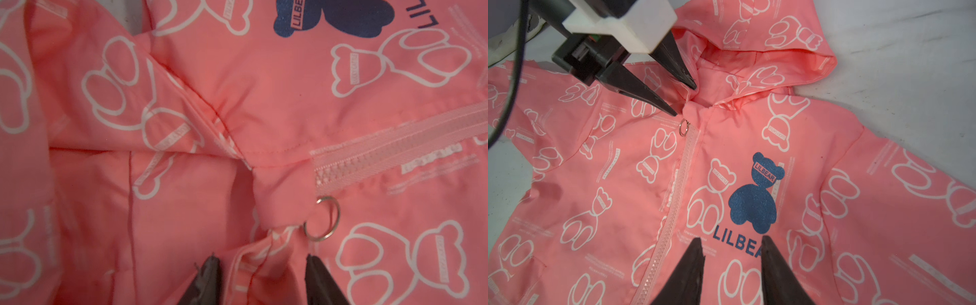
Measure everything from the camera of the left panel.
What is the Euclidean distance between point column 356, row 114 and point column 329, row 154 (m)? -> 0.023 m
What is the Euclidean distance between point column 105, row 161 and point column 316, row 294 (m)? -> 0.115 m
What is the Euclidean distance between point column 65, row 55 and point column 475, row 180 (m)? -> 0.218 m
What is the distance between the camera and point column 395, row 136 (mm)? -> 104 mm
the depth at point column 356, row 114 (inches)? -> 4.2 in
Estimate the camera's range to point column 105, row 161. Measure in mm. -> 126 mm
